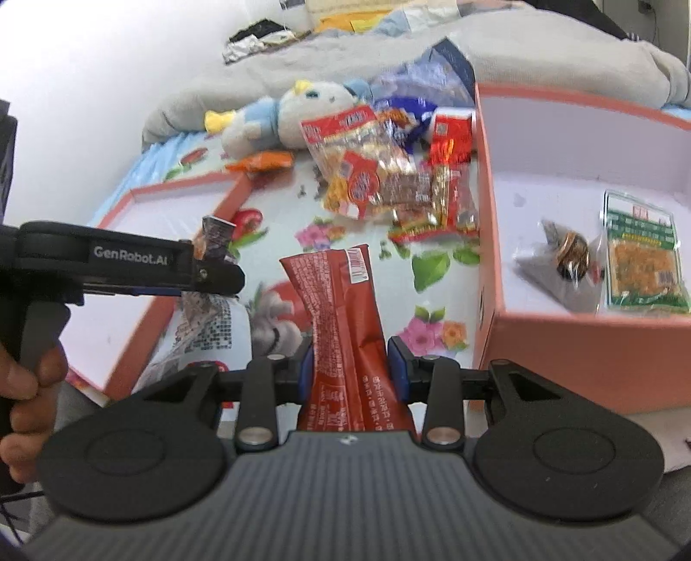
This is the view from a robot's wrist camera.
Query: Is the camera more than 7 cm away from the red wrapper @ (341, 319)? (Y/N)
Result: Y
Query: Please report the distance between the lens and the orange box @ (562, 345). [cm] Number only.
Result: 11.1
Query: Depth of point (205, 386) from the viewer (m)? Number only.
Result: 0.074
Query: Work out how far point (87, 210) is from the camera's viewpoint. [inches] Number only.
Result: 35.9
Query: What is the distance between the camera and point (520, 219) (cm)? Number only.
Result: 30.3
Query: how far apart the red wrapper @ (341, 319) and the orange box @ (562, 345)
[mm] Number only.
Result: 98
